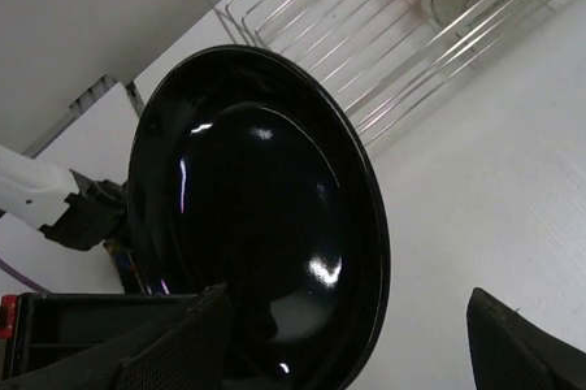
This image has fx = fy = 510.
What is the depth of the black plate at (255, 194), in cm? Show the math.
Physical size ≈ 13.9 cm
Edge pixels: (164, 81), (361, 367)
Apparent size = √((361 − 164)² + (367 − 81)²) = 347 px
Distance from the camera = focal length × physical size / apparent size = 510 × 13.9 / 347 = 20.4 cm
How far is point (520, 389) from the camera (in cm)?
10.0
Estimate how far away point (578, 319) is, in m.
0.471
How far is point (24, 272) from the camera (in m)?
0.790
